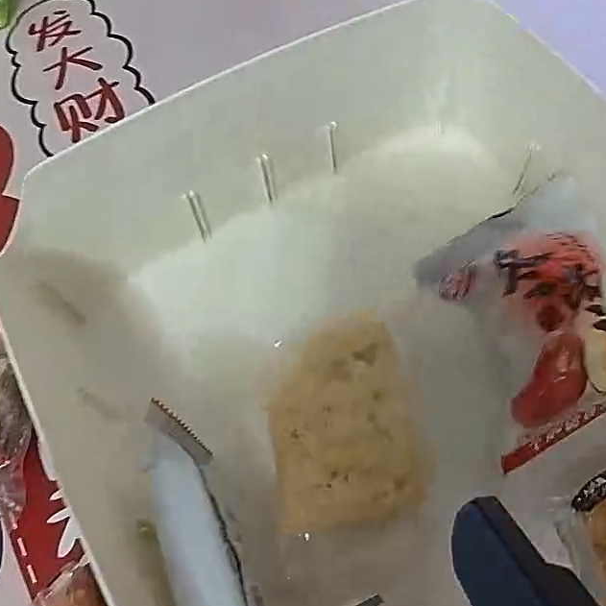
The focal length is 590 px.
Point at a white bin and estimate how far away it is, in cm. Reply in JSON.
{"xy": [417, 57], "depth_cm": 23.9}
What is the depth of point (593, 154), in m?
0.198
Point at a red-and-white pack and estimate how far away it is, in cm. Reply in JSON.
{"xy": [570, 326], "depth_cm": 18.0}
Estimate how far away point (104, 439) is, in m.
0.205
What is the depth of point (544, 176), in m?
0.235
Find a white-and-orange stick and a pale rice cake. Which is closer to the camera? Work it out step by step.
White-and-orange stick: at (215, 594), depth ≈ 16.6 cm
Pale rice cake: at (345, 426), depth ≈ 20.3 cm
Comparison: 16.6 < 20.3
Closer to the camera: white-and-orange stick
